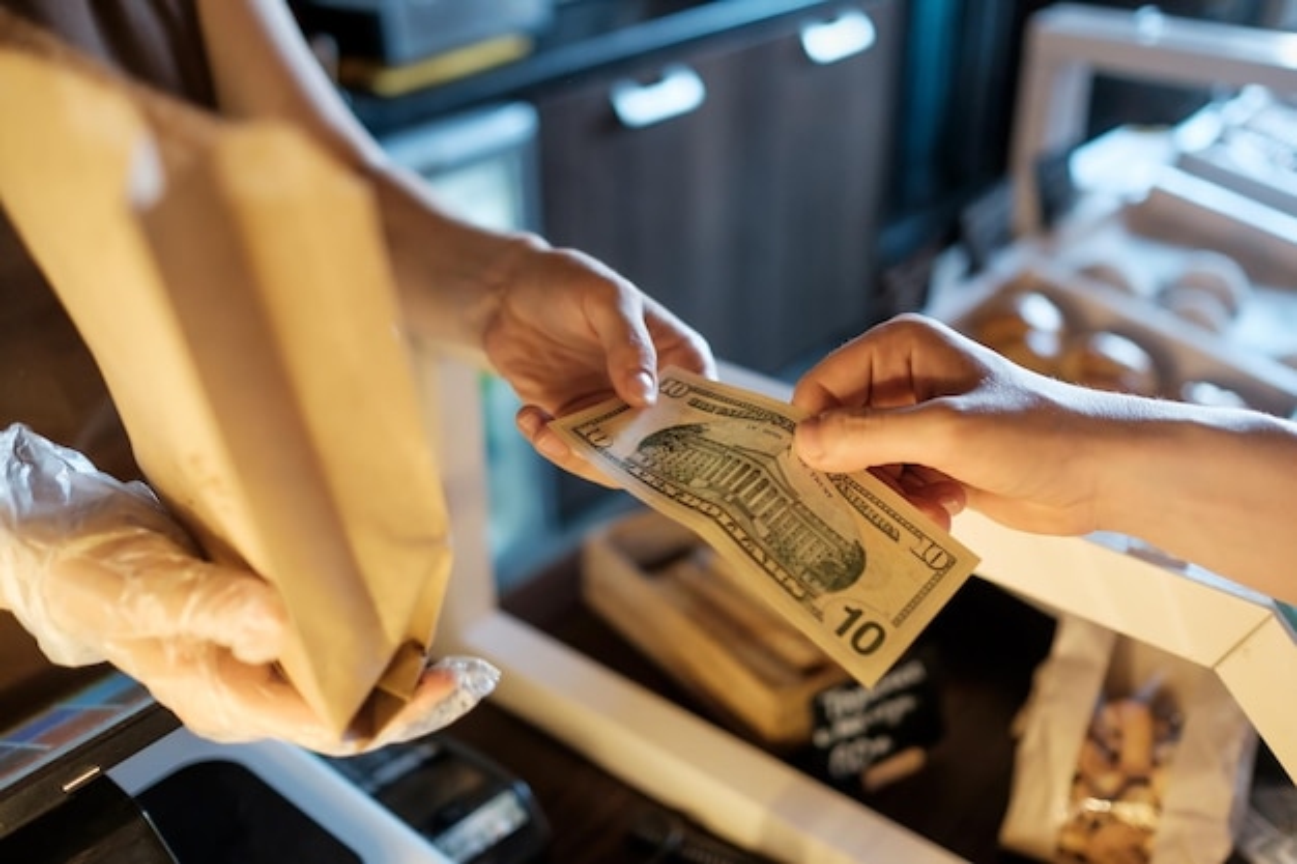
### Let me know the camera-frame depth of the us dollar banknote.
Approx. 0.673 meters

